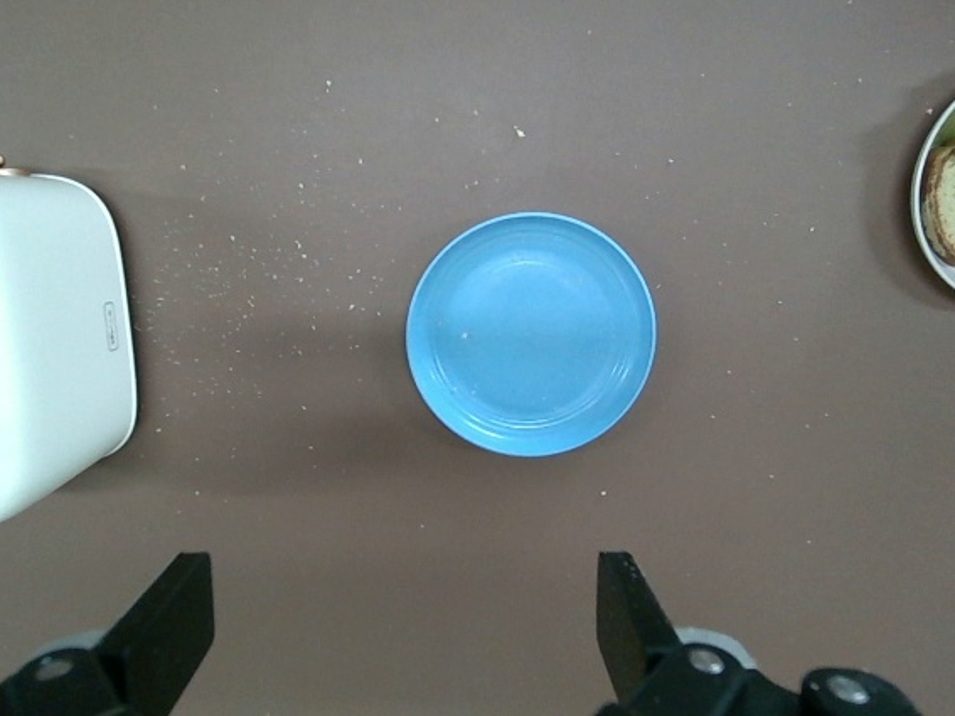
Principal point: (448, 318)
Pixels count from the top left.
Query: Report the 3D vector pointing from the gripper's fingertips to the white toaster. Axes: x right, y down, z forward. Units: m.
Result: (-0.250, -0.052, 0.227)
